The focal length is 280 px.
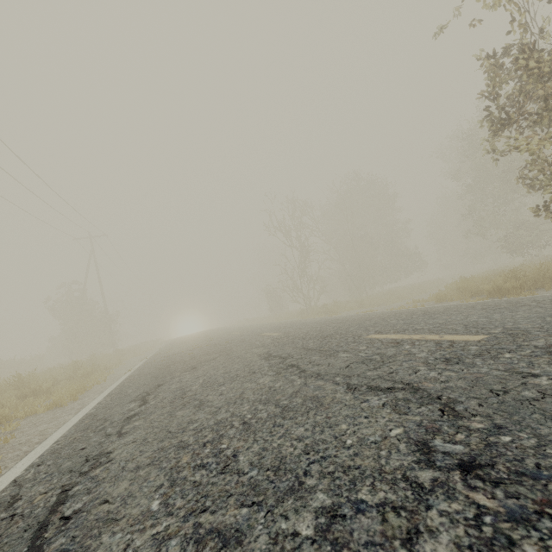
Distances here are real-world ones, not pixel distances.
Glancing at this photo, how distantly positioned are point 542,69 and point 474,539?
646cm

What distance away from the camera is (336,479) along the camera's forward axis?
1007 mm

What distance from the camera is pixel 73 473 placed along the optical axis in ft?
5.52

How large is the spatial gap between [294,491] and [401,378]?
1143mm

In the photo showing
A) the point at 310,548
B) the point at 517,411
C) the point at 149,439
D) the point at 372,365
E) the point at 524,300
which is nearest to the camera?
the point at 310,548

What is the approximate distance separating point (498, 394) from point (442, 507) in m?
0.81

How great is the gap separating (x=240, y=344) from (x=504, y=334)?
5287mm

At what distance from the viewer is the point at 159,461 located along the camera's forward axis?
153 centimetres

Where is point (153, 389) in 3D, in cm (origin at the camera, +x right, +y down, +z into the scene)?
(-165, 153, 372)

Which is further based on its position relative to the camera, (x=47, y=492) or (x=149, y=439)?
(x=149, y=439)

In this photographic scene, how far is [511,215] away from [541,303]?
68.9ft

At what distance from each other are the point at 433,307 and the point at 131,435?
20.5ft

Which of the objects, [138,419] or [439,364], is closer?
[439,364]

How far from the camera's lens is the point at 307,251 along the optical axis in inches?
805

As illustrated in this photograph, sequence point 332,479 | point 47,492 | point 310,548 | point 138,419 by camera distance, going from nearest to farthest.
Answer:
point 310,548 < point 332,479 < point 47,492 < point 138,419

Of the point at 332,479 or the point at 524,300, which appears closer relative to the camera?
the point at 332,479

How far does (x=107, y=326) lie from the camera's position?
27328 millimetres

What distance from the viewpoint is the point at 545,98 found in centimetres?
436

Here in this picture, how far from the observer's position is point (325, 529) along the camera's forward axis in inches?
31.9

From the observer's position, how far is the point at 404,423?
1266mm

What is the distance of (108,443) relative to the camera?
2055mm

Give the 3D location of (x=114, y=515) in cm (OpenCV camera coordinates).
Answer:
(-67, 100, 115)

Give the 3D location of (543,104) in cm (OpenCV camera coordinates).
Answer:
(461, -295, 475)
